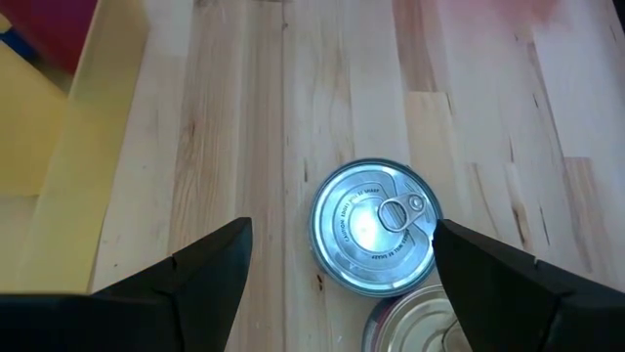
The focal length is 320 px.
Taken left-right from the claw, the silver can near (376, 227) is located 2.9 cm to the right.
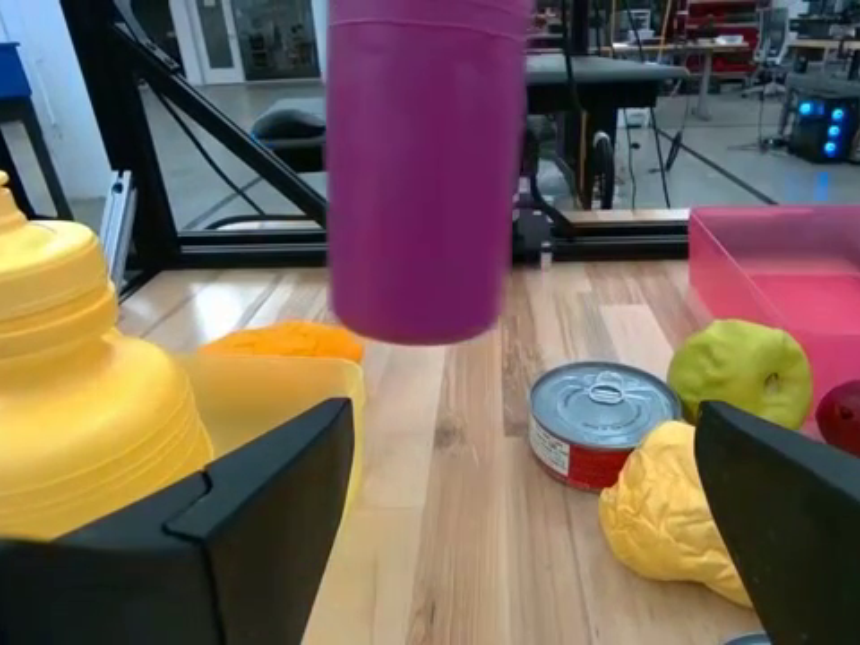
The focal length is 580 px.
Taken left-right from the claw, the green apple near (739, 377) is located 13.0 cm to the right.
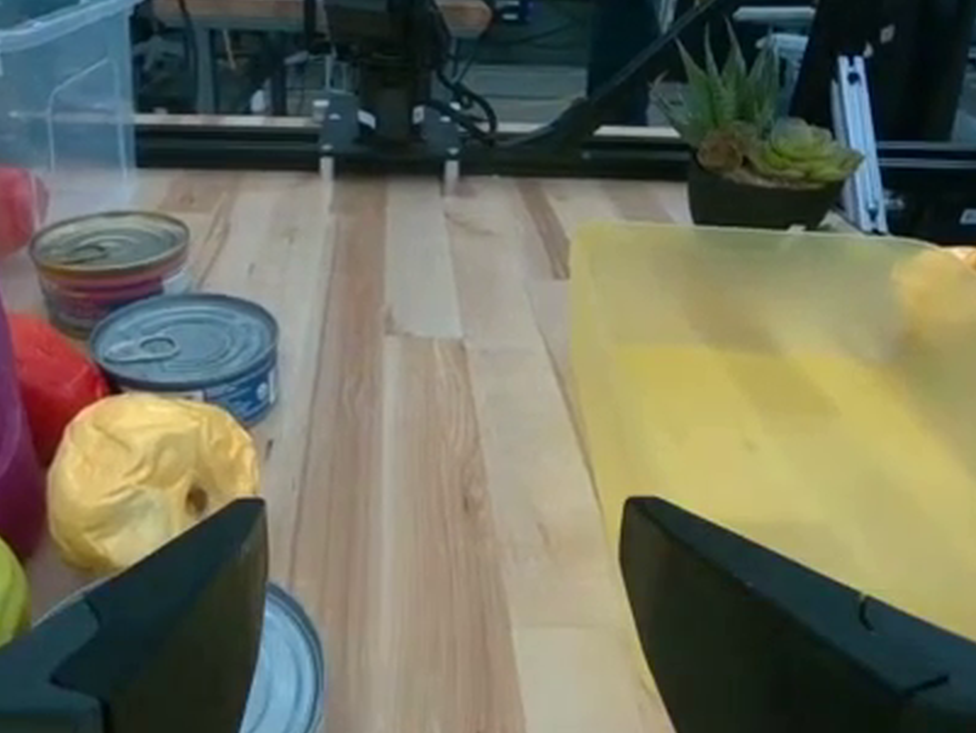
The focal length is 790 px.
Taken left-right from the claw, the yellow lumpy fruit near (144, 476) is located 8.5 cm to the left.
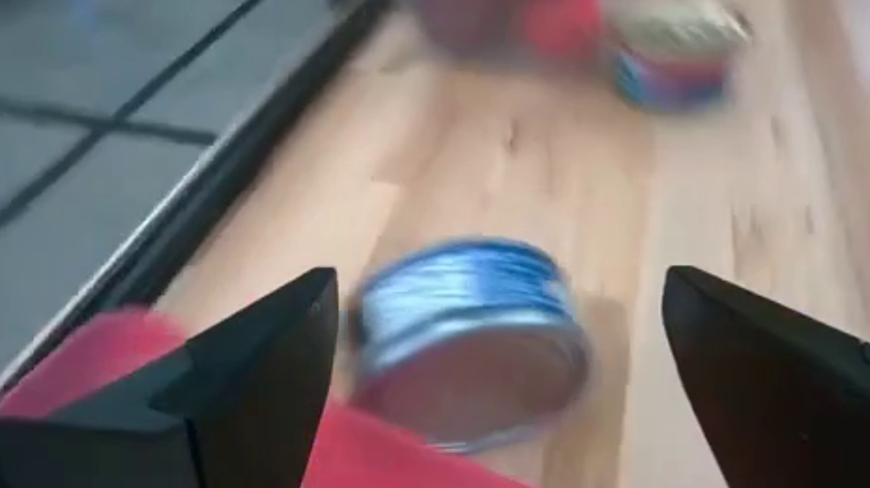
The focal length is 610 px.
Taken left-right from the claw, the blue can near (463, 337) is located 0.8 cm to the left.
